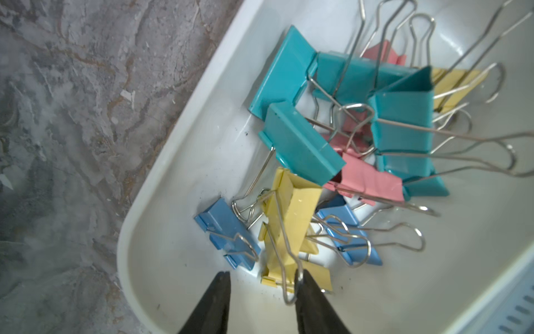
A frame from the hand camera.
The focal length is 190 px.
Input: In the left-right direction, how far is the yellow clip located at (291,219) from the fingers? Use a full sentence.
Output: The arm's lateral step to align the jaws with the yellow clip located at (291,219) is 0.7 in right.
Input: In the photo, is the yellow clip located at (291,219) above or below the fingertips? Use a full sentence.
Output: In the photo, the yellow clip located at (291,219) is above the fingertips.
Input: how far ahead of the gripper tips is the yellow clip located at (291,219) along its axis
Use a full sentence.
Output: The forward offset of the yellow clip located at (291,219) from the gripper's fingertips along the gripper's axis is 0.8 in.
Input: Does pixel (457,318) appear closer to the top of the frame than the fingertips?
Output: No.
